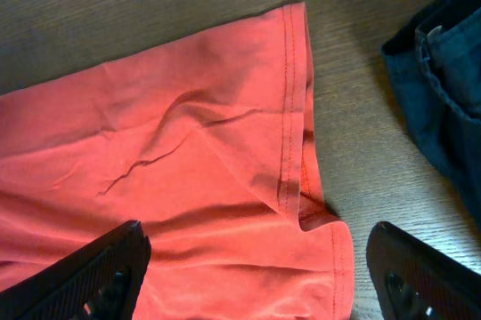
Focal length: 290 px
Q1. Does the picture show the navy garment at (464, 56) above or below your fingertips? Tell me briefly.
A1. In the picture, the navy garment at (464, 56) is above the fingertips.

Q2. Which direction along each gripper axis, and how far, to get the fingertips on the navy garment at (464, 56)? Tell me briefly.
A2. Shift 83 mm right, 61 mm up and 51 mm forward.

